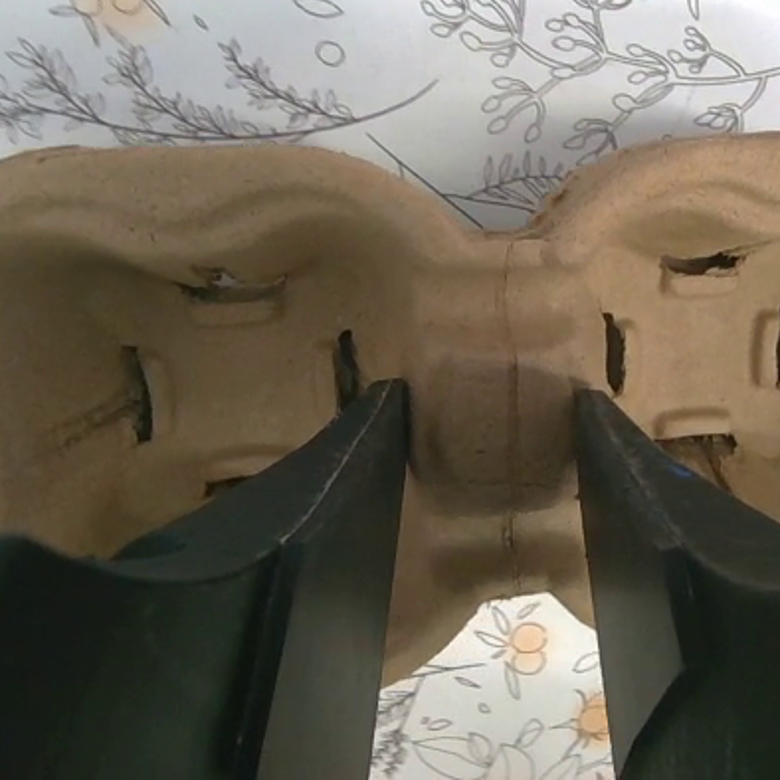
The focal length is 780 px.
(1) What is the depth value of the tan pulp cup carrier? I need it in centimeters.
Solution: 16.0
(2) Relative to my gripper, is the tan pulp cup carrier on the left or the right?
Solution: left
